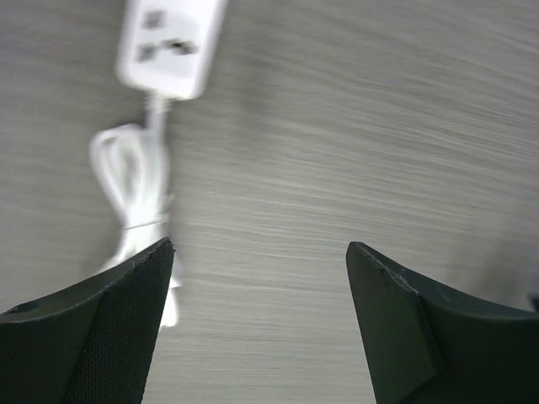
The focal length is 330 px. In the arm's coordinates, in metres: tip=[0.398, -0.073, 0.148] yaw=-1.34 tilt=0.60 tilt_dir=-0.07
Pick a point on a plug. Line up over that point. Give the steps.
Plug: pixel (169, 35)
Going straight down, the gripper lands at: (232, 177)
Gap right in the image ≈ -0.040 m
Gap up in the image ≈ 0.100 m
Image right, in the arm's axes = (cos(yaw), sin(yaw)) = (cos(-1.34), sin(-1.34)) = (0.229, -0.973)
Image up, in the arm's axes = (-sin(yaw), cos(yaw)) = (0.973, 0.229)
Move = gap right * image right + gap up * image up = -0.040 * (0.229, -0.973) + 0.100 * (0.973, 0.229) = (0.088, 0.062) m
New position = tip + move = (0.398, -0.073) + (0.088, 0.062) = (0.486, -0.011) m
Distance to move = sqrt(0.088^2 + 0.062^2) = 0.108 m
Lined up before moving (within 0.02 m)? 0.108 >= 0.02, so no
